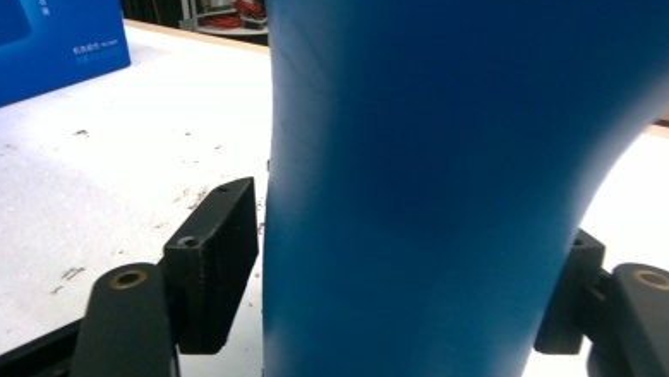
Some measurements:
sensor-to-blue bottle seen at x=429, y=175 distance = 5.7 cm
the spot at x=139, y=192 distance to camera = 22.0 cm
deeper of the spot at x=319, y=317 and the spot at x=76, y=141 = the spot at x=76, y=141
